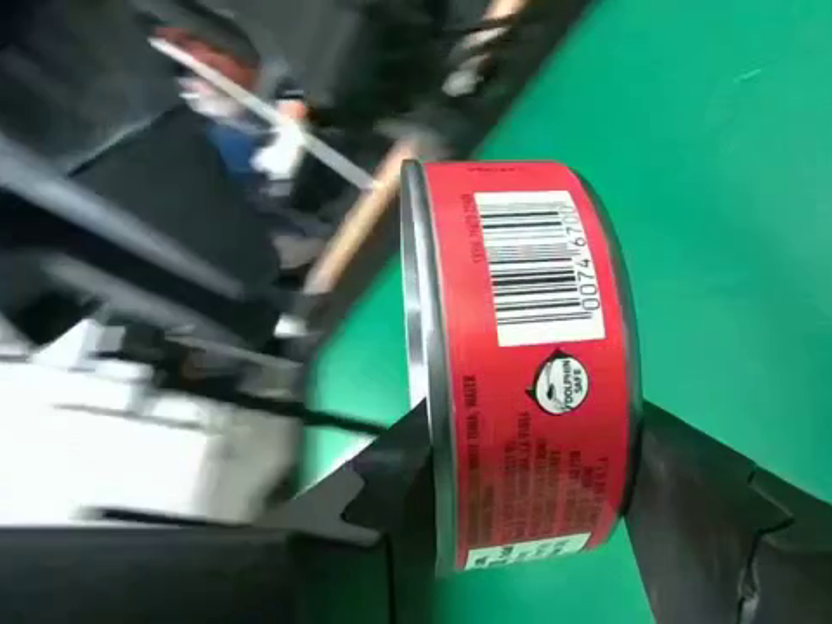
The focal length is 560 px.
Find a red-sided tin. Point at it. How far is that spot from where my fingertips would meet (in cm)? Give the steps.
Where the fingertips would meet: at (540, 414), depth ~ 11.0 cm
Red-sided tin: at (520, 321), depth ~ 8.0 cm
Ahead = object depth - fingertip depth = 8.0 - 11.0 = -3.0 cm
Right of the fingertips ~ -0.5 cm
Down from the fingertips ~ -1.8 cm
Total distance = sqrt(ahead**2 + right**2 + down**2) = sqrt((-3.0)**2 + (-0.5)**2 + (-1.8)**2) = 3.5 cm
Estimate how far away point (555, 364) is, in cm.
8.0
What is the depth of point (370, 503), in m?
0.062
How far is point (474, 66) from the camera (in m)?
0.465
